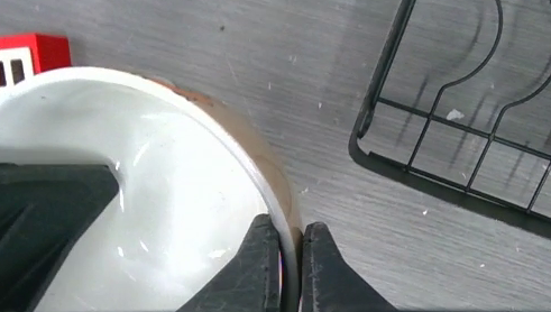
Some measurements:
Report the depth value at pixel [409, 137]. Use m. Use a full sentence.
Seen from the camera, pixel [409, 137] lies at a depth of 0.298 metres.

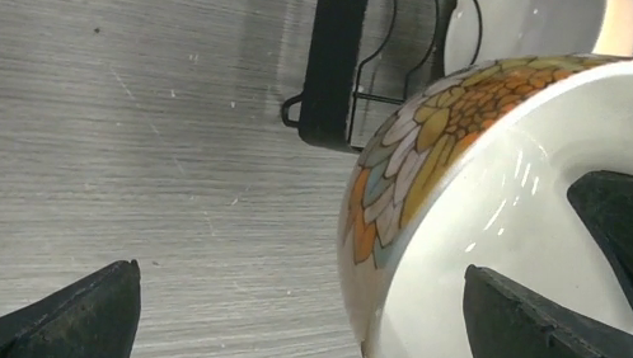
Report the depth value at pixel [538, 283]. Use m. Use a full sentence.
Seen from the camera, pixel [538, 283] lies at a depth of 0.192 metres.

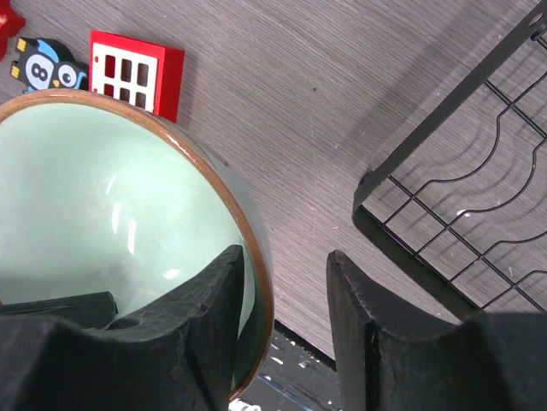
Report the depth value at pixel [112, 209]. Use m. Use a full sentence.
Seen from the camera, pixel [112, 209] lies at a depth of 0.156 metres.

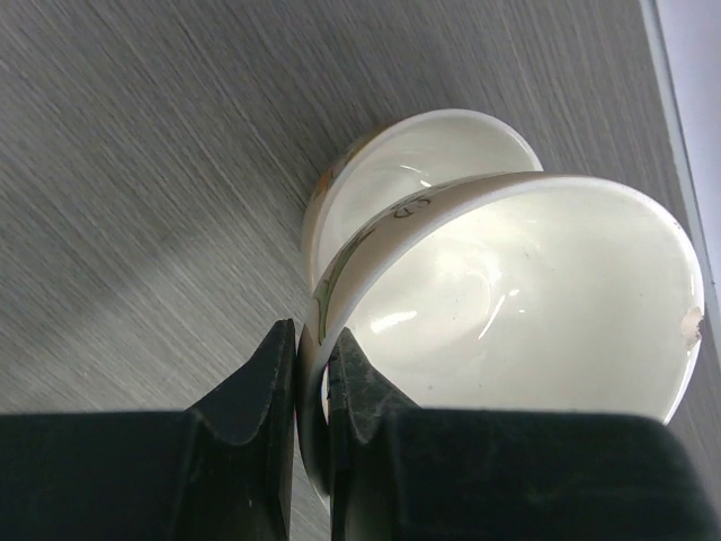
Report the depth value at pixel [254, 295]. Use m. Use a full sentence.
Seen from the camera, pixel [254, 295] lies at a depth of 0.249 metres.

